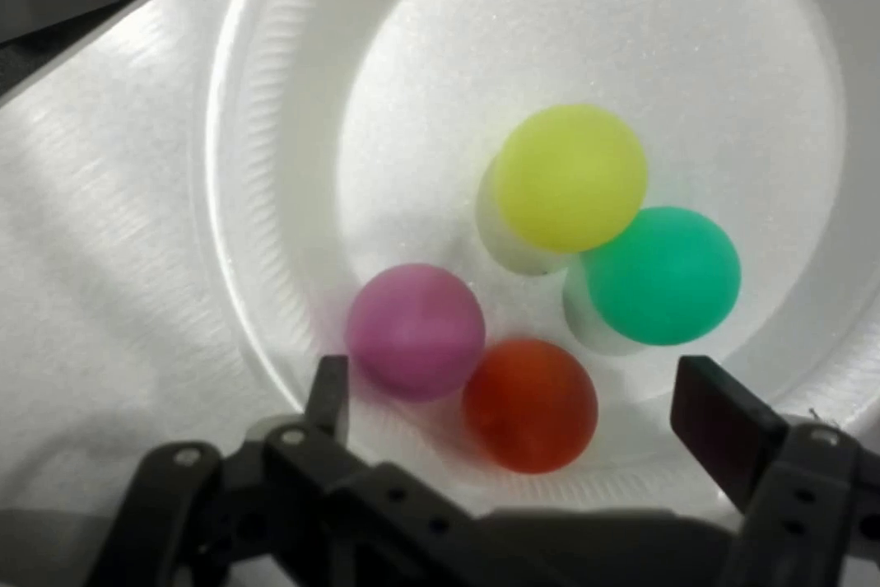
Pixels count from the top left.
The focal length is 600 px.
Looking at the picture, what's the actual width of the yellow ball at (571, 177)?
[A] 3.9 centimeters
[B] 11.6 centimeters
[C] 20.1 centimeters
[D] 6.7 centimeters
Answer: [A] 3.9 centimeters
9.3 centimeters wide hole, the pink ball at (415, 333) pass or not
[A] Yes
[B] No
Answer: [A] Yes
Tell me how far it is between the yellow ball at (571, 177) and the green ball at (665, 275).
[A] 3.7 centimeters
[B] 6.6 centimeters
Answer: [A] 3.7 centimeters
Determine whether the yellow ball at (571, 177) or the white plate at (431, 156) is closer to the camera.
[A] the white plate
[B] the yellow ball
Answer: [B] the yellow ball
